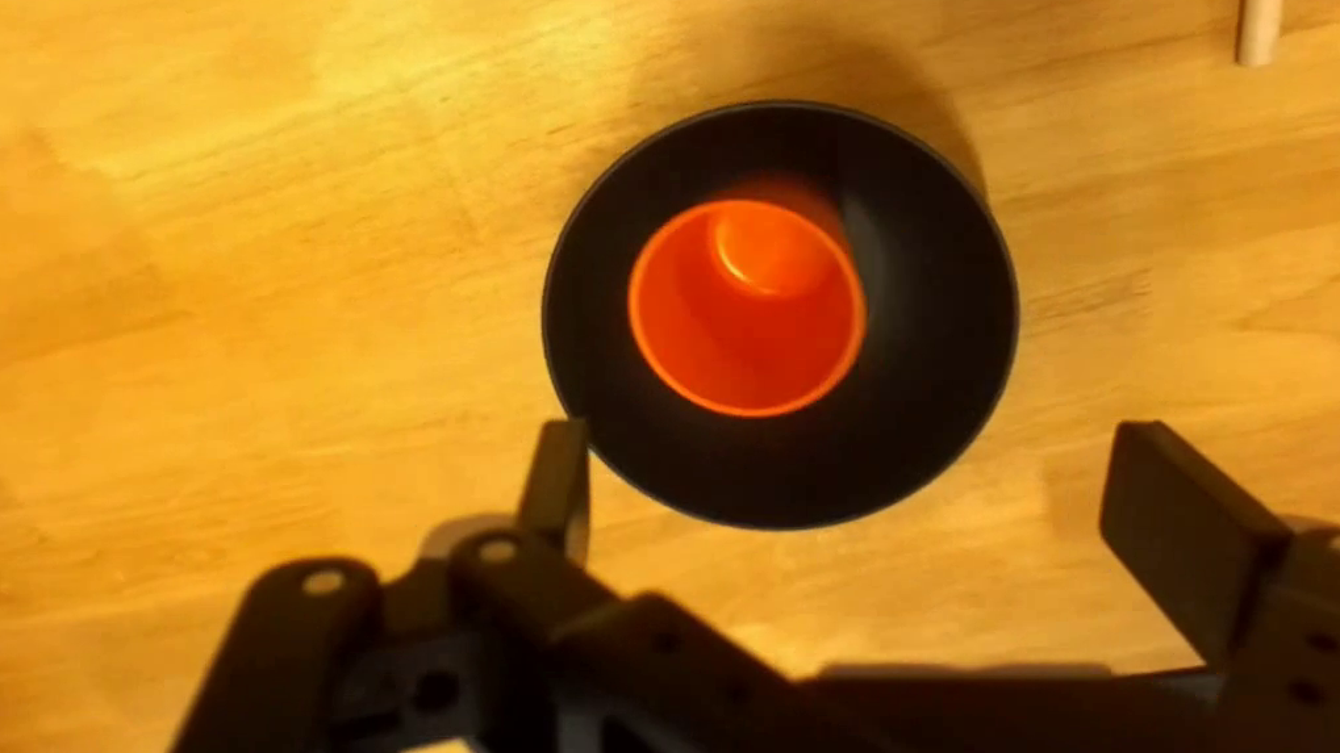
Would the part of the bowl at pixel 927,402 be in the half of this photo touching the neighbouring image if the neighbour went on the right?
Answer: Yes
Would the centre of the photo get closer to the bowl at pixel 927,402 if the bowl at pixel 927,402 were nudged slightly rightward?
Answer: No
